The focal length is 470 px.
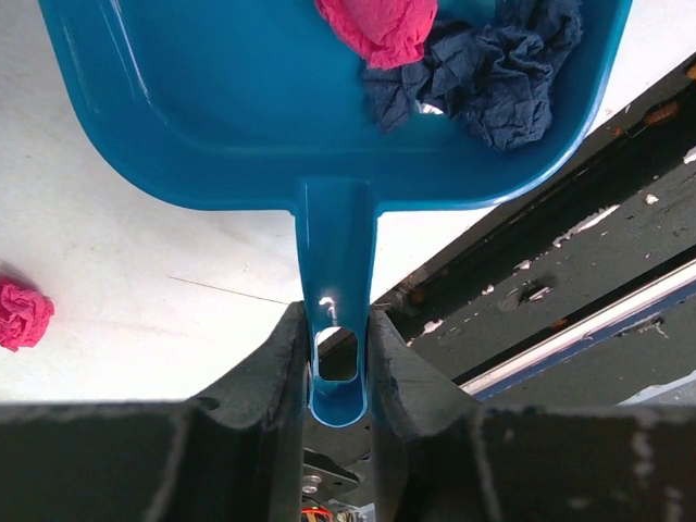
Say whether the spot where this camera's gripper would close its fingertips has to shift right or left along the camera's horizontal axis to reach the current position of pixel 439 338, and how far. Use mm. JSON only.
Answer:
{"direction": "right", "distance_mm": 43}

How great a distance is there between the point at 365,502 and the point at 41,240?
29.7cm

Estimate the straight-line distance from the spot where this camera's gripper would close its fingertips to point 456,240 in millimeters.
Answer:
59

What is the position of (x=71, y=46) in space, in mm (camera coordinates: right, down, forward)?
(-57, -44, 95)

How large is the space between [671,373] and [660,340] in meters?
0.030

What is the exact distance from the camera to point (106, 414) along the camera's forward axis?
0.110ft

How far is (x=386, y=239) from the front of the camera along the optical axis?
0.564 ft

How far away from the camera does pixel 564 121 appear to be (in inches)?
4.27

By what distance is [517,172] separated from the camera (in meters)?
0.114

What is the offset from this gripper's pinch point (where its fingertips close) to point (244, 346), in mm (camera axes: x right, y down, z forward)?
(-47, 22, 69)

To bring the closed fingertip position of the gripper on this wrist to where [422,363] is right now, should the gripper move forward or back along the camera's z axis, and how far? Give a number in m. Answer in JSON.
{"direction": "back", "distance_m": 0.054}

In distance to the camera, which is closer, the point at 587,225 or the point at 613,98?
the point at 613,98

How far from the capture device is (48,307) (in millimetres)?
194

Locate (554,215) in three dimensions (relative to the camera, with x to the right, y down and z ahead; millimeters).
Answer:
(74, -16, 168)

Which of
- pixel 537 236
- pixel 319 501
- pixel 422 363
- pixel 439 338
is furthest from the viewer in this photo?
pixel 319 501

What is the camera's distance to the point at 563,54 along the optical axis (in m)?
0.106

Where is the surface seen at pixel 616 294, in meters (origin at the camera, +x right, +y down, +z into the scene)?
(0.110, 0.014, 0.190)

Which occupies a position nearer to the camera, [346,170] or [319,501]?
[346,170]

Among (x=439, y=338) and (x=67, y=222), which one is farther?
(x=439, y=338)

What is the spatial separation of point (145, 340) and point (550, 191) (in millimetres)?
185

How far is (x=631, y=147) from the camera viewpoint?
0.502 feet

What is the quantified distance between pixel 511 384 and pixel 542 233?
94 millimetres

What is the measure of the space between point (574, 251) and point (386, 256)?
0.070 meters

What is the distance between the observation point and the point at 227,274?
0.185 metres

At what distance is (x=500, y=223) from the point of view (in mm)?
179

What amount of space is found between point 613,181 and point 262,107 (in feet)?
0.387

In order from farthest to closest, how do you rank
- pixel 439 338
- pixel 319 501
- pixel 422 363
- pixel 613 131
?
1. pixel 319 501
2. pixel 439 338
3. pixel 613 131
4. pixel 422 363
